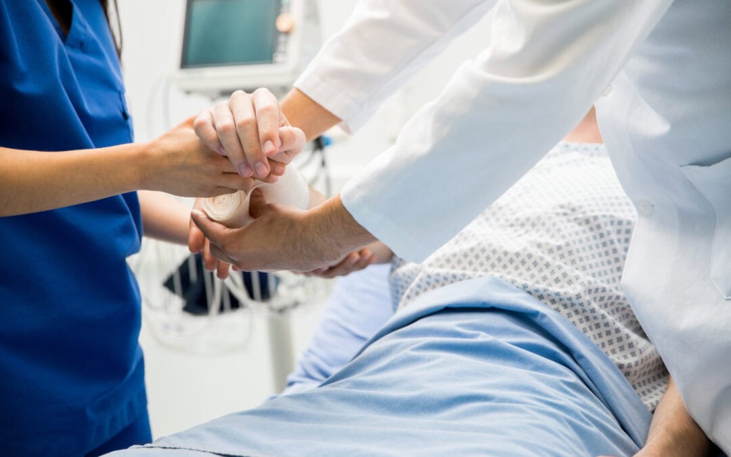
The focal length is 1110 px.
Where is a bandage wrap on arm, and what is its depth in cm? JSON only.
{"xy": [271, 193], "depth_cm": 116.8}
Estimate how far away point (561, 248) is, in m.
1.247
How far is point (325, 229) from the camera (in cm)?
106.9
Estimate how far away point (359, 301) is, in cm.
158.8
